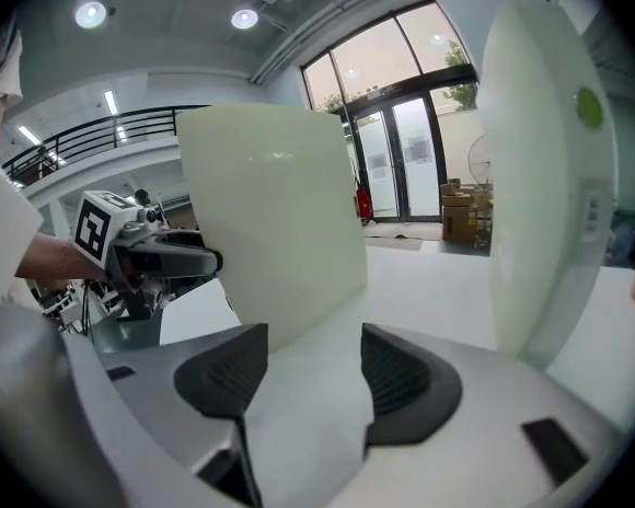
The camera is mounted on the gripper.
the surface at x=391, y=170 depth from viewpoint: 2.87 meters
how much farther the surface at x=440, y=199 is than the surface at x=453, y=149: 0.51 meters
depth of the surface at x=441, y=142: 2.06 meters
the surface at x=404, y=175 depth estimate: 2.74 meters
